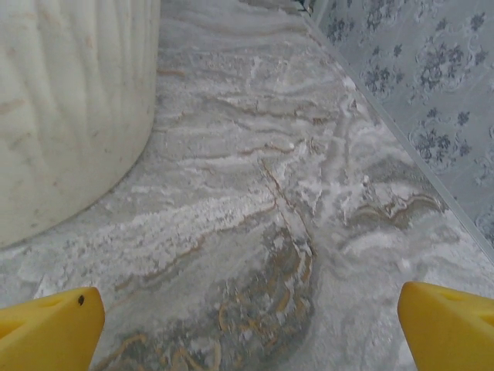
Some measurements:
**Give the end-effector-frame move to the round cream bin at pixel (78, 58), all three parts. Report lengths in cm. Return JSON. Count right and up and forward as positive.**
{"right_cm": -6.1, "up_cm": 6.8, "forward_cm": 4.5}

